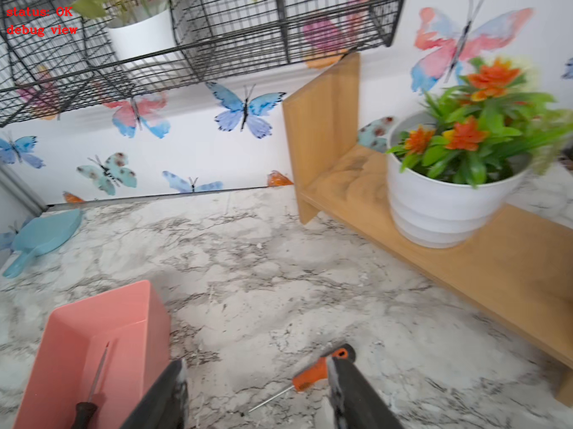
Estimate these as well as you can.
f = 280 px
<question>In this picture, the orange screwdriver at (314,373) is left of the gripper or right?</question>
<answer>The lateral correction needed for the orange screwdriver at (314,373) is to the right.</answer>
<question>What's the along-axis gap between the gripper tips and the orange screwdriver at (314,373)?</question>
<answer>Along the tool axis, the orange screwdriver at (314,373) sits beyond the tool tip by 16.4cm.</answer>
